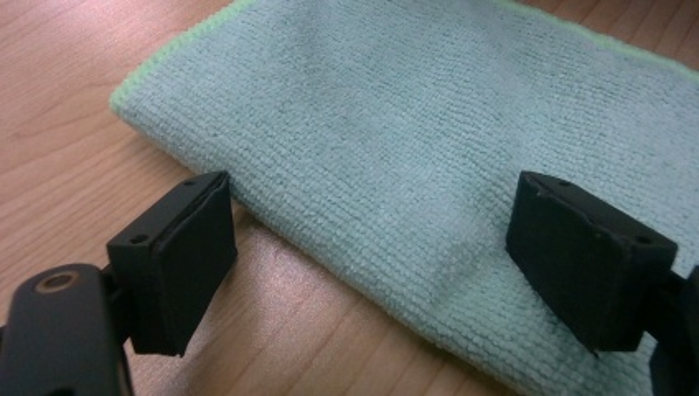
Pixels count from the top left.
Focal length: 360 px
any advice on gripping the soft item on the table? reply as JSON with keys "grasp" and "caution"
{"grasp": "pinch a fold or an edge between the fingers", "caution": "it's thin and lies flat, so avoid pressing hard into the table"}

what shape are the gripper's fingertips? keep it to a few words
blocky, roughly rectangular

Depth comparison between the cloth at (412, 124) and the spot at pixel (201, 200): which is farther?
The cloth at (412, 124)

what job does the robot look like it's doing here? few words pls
picking up or folding a cloth

